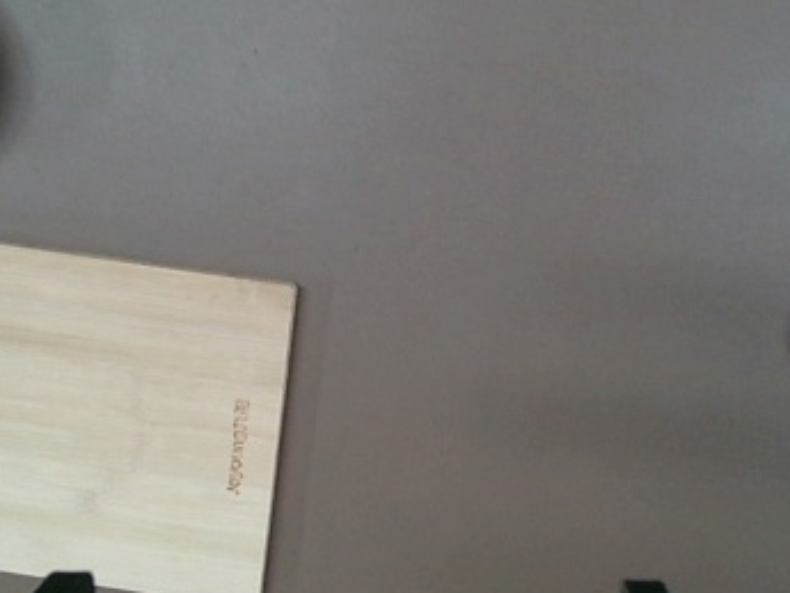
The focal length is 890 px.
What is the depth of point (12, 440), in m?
0.62
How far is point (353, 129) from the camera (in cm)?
59.6
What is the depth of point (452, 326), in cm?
61.6
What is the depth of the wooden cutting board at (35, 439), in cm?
65.8
